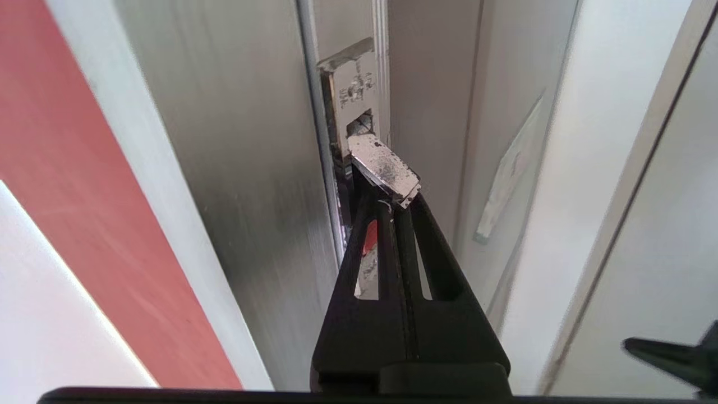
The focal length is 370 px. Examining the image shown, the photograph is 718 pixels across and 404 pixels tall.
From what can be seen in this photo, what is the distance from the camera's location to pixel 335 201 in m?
0.157

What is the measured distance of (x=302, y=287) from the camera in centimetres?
16.1
